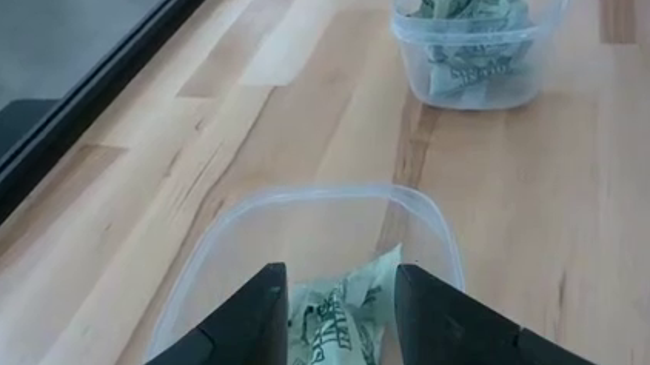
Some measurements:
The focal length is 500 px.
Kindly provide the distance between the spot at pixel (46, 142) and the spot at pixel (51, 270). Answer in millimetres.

105 millimeters

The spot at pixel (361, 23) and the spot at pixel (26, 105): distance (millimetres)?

2236 millimeters

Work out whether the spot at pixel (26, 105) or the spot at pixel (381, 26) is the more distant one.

the spot at pixel (26, 105)

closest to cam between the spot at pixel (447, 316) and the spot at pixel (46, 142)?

the spot at pixel (447, 316)

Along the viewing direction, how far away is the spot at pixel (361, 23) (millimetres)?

364 millimeters

